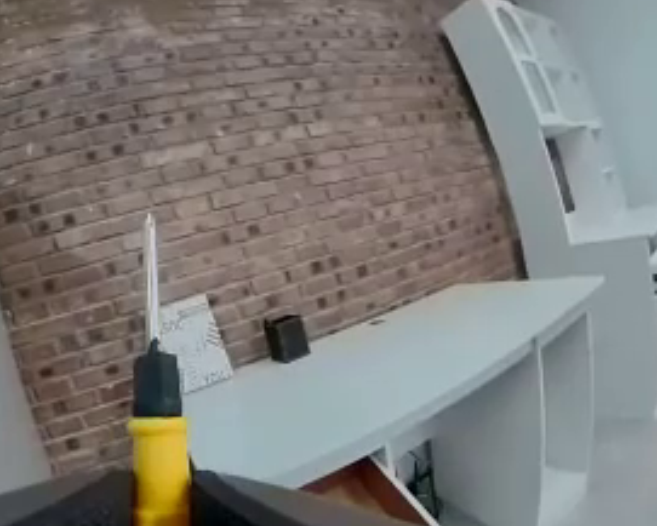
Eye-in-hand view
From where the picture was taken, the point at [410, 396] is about 0.70 m away.
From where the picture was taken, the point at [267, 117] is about 1.26 m away.
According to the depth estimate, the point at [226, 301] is 1.09 m from the camera.
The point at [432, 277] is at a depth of 1.58 m.
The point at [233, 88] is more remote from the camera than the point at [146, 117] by 0.18 m.
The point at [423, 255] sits 1.56 m from the camera.
